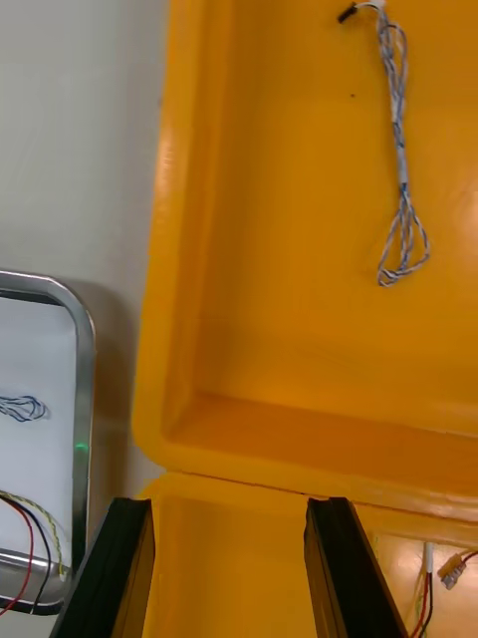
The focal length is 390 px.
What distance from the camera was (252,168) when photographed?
24.2 cm

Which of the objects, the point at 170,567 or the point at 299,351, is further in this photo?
the point at 170,567

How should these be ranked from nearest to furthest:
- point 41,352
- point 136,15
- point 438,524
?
1. point 438,524
2. point 136,15
3. point 41,352

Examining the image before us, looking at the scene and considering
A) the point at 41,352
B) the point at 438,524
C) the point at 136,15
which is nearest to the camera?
the point at 438,524

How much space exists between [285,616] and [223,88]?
0.379 m

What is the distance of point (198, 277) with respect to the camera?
25.6 centimetres

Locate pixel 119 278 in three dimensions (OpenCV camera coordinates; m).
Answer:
(-0.076, -0.027, 0.269)

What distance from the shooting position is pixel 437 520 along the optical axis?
8.12 inches

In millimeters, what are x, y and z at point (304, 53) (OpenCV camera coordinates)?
(43, -154, 226)

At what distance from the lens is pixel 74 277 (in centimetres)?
27.2

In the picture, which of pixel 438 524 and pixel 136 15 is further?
pixel 136 15

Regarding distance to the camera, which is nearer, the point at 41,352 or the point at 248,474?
the point at 248,474

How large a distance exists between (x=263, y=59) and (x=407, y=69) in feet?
0.270

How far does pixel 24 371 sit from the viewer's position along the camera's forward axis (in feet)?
0.938

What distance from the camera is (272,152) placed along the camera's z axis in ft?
0.782

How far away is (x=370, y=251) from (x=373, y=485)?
13.5cm

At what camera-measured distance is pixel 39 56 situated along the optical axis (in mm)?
246

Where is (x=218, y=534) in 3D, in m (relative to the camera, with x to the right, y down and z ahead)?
(-0.009, 0.163, 0.295)

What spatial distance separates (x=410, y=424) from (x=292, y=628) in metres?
0.191

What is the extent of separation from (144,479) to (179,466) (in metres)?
0.100

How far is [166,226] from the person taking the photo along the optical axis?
19.1cm

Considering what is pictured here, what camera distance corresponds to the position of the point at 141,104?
245 millimetres

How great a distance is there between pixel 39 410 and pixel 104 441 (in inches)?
2.09
